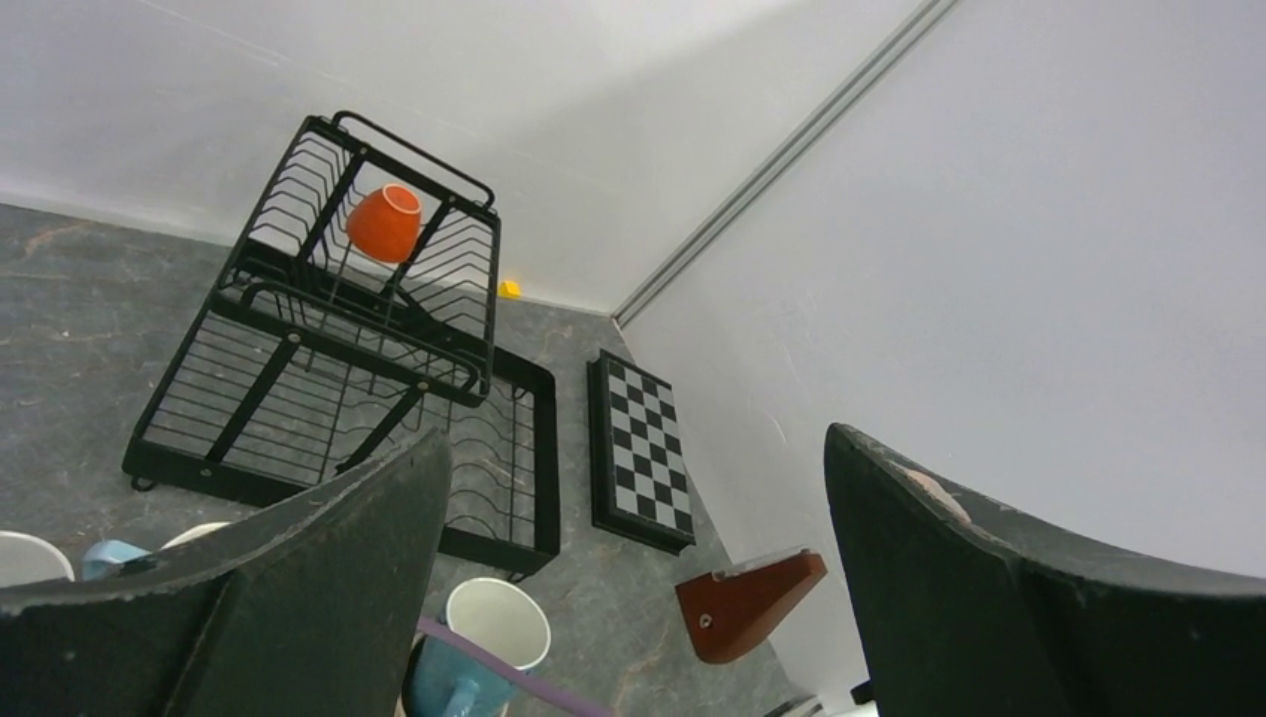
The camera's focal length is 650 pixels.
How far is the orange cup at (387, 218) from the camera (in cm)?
60.7
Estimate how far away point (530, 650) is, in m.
0.474
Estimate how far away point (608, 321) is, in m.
1.210
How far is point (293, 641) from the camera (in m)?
0.083
